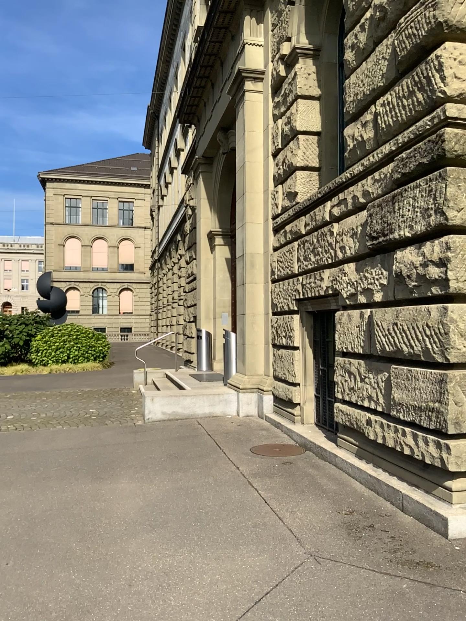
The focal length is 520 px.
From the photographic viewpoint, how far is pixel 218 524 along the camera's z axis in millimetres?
3840

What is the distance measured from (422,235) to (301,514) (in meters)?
2.40

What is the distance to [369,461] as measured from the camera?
4871 mm

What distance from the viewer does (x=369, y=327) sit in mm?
4910

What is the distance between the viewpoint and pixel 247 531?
3.73 m

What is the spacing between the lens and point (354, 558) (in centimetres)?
335

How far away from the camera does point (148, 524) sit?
3.81 metres

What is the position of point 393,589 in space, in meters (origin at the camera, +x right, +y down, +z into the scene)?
(0.92, 1.64, 2.97)

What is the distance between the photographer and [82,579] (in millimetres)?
3051

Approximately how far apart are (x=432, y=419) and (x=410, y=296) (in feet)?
3.31

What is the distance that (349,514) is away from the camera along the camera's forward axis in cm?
399

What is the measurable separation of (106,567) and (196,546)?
62 centimetres

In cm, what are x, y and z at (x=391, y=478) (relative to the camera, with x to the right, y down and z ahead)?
(136, 149, 444)

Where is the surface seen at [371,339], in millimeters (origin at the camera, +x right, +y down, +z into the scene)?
(1306, 337, 4867)

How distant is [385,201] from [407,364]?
1.48 meters

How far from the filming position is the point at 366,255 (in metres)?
5.00
